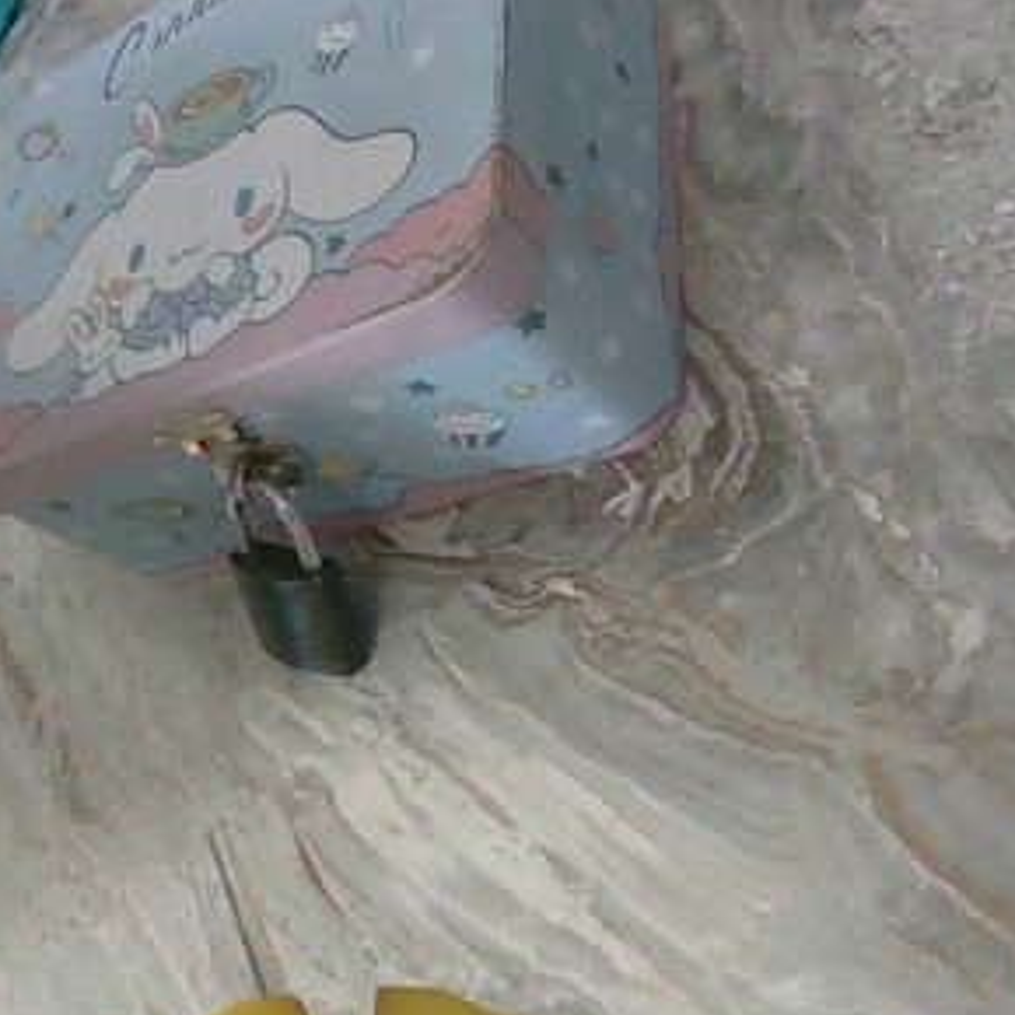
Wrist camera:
Suppose you set the pale blue cartoon tin near (x=348, y=201) and the padlock near (x=302, y=607) one over the other. Which one could be fully concealed beneath the other, the pale blue cartoon tin near (x=348, y=201) or the padlock near (x=302, y=607)? the padlock
Would you need to add to the pale blue cartoon tin near (x=348, y=201)'s x-coordinate to reach the centre's x? yes
